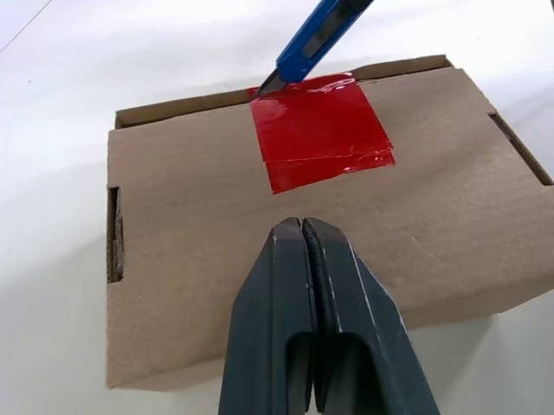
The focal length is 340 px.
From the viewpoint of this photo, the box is 10.2 centimeters away.
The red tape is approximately 4.5 centimeters in width.
